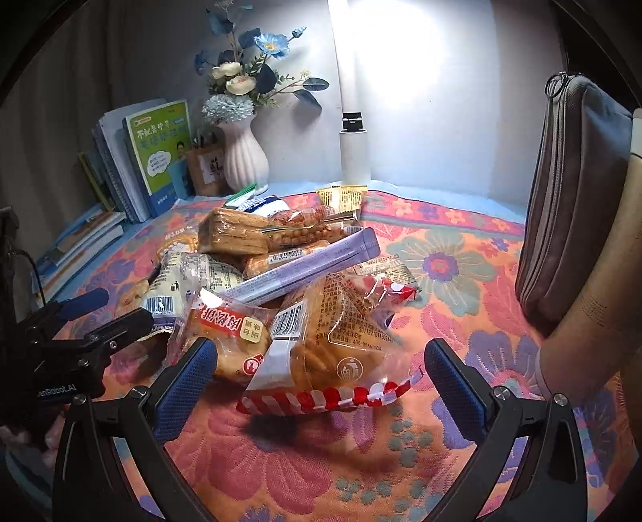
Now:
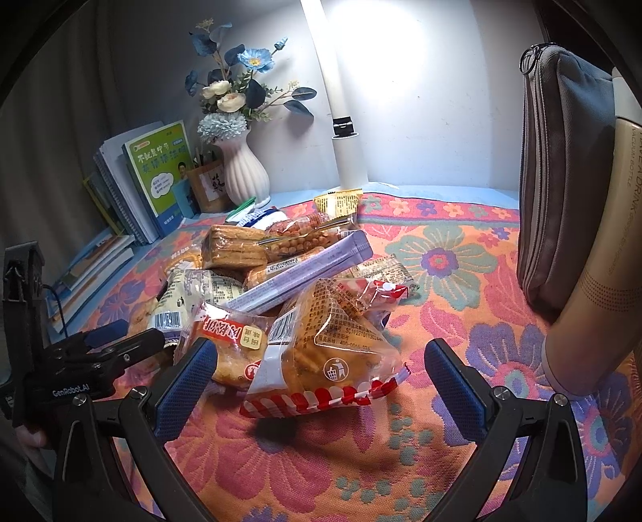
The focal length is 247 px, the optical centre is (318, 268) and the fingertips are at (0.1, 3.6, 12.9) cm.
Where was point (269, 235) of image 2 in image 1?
[273, 223]
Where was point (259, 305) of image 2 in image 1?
[260, 296]
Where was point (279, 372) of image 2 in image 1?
[287, 368]
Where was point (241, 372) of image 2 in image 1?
[239, 365]
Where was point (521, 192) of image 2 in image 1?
[529, 208]
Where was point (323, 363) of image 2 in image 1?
[334, 361]
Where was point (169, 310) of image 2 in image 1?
[162, 294]
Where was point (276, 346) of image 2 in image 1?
[283, 341]
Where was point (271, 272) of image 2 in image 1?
[273, 262]
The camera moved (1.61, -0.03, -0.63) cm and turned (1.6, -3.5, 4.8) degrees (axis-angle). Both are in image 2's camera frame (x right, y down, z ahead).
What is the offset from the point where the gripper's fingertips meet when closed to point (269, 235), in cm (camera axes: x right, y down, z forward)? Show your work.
In image 1: (273, 223)
Lens distortion: small
Without the rotation = (273, 223) rotated by (-1.6, 3.5, -4.8) degrees = (285, 234)
Shift in x = 285 − 269 = 16 px
Pixels from centre = 285 − 318 = -33 px
Depth = (focal length × move right − pixels from centre × move ahead) ÷ shift = (247 × 1.61 − (-33) × (-0.63)) ÷ 16 = (397.67 − 20.79) ÷ 16 = 376.88 ÷ 16 = 23.6 cm
Right of the camera = (x − centre x) × depth ÷ focal length = (269 − 318) × 23.6 ÷ 247 = -4.7 cm
Down from the camera = (y − centre y) × depth ÷ focal length = (235 − 268) × 23.6 ÷ 247 = -3.2 cm
From the fingertips = (right, down, depth) − fingertips = (-4.7, -3.2, 23.6) − (0.1, 3.6, 12.9) = (-4.8, -6.8, 10.7) cm
Would closing now pinch that exact spot? no
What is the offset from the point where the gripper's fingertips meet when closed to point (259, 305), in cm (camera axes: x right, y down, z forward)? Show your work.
In image 1: (260, 296)
Lens distortion: small
Without the rotation = (260, 296) rotated by (-1.6, 3.5, -4.8) degrees = (278, 307)
Shift in x = 278 − 259 = 19 px
Pixels from centre = 278 − 318 = -40 px
Depth = (focal length × move right − pixels from centre × move ahead) ÷ shift = (247 × 1.61 − (-40) × (-0.63)) ÷ 19 = (397.67 − 25.2) ÷ 19 = 372.47 ÷ 19 = 19.6 cm
Right of the camera = (x − centre x) × depth ÷ focal length = (259 − 318) × 19.6 ÷ 247 = -4.7 cm
Down from the camera = (y − centre y) × depth ÷ focal length = (305 − 268) × 19.6 ÷ 247 = 2.9 cm
From the fingertips = (right, down, depth) − fingertips = (-4.7, 2.9, 19.6) − (0.1, 3.6, 12.9) = (-4.8, -0.7, 6.7) cm
Would closing now pinch that exact spot? no
